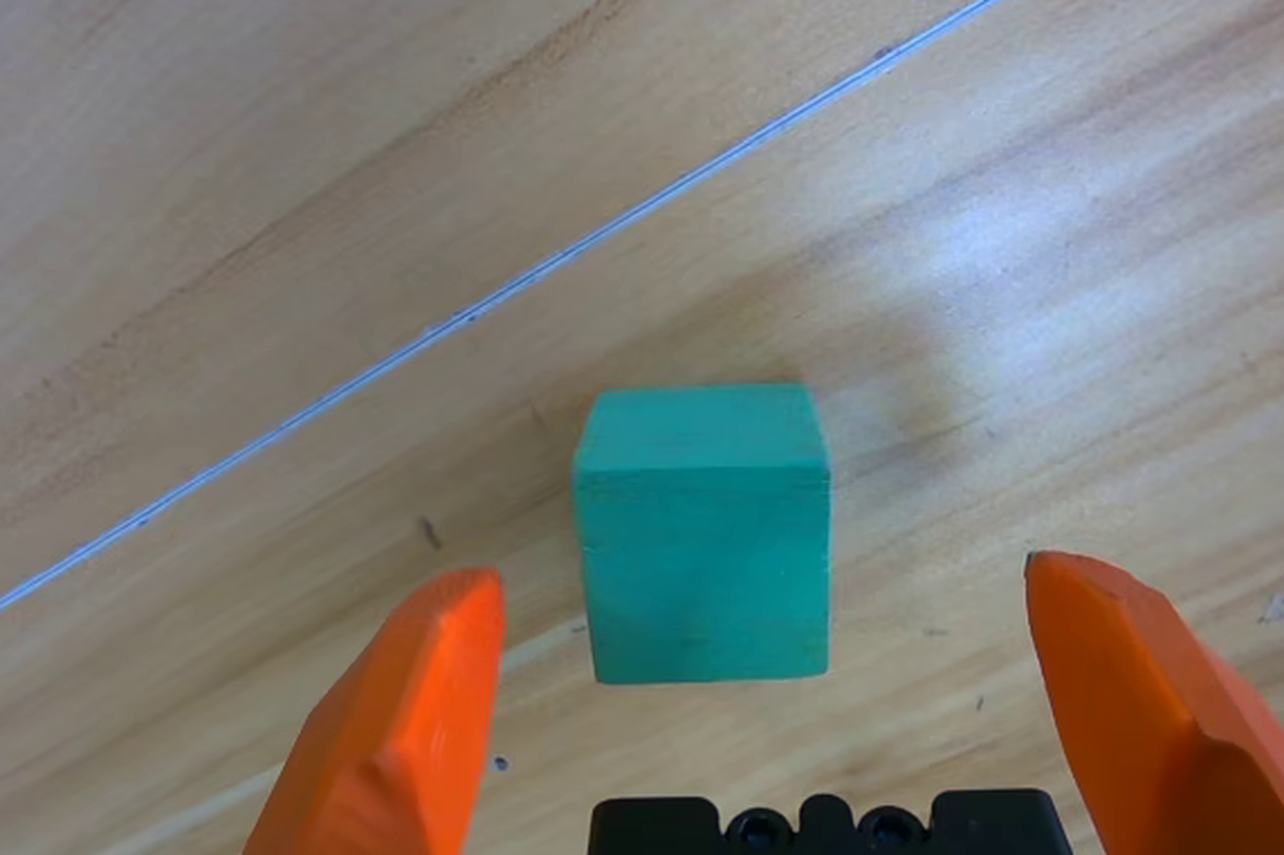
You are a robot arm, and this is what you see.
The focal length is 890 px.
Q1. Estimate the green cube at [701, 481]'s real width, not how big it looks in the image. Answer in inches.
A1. Looks like 1.5 in.

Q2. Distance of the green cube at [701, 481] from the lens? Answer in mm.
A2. The green cube at [701, 481] sits about 135 mm away.

